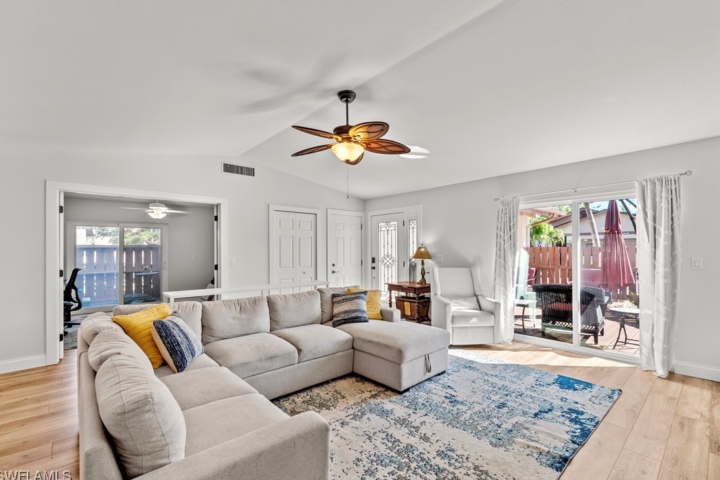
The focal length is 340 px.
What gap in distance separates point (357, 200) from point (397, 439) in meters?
5.00

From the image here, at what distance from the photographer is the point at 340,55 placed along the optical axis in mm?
2258

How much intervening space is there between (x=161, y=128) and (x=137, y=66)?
4.71ft

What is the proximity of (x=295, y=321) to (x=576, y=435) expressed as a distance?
8.36ft

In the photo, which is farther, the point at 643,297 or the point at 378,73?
the point at 643,297

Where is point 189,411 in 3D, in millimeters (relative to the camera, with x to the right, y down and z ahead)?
(-879, 889, 1755)

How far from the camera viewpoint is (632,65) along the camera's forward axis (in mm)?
2269

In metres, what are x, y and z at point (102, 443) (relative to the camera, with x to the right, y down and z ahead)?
(-0.82, 0.65, 1.08)

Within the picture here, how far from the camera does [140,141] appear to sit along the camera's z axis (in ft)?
12.3

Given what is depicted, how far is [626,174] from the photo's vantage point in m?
3.69

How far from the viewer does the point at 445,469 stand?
1970mm

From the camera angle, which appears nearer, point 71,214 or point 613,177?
point 613,177

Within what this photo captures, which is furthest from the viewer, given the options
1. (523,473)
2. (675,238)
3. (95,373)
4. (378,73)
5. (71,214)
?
(71,214)

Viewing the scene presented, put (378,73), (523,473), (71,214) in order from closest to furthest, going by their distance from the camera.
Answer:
(523,473), (378,73), (71,214)

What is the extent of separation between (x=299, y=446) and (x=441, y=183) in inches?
183

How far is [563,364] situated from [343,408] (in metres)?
2.56

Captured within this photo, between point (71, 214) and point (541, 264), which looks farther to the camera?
point (71, 214)

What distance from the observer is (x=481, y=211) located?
16.5 feet

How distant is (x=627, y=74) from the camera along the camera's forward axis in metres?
2.36

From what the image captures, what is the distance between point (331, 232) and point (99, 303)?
4896mm

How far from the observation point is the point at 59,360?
3.84 meters

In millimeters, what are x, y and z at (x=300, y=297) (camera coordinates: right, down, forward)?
(-645, 629, 3688)

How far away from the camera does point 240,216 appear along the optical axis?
5.15 m
